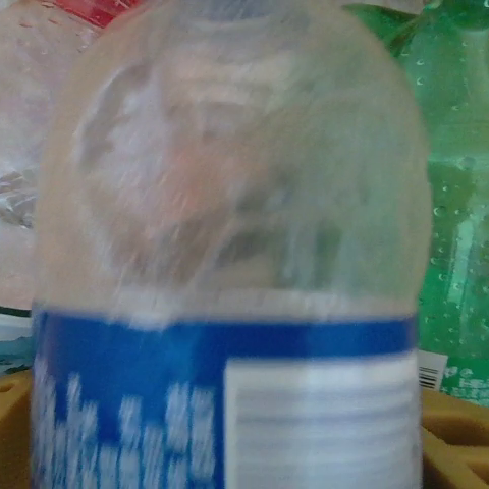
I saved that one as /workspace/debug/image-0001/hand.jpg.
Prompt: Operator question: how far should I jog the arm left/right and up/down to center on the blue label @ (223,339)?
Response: 0.3 cm right; 4.1 cm up

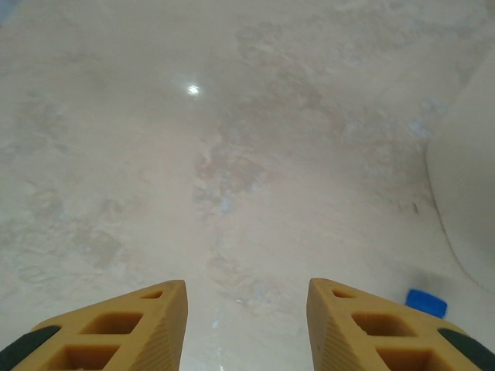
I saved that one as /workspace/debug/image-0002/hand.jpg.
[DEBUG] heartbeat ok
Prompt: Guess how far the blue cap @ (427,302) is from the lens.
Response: 27.0 cm

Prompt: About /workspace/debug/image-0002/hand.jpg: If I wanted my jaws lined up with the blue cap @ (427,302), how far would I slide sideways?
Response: 16.0 cm right

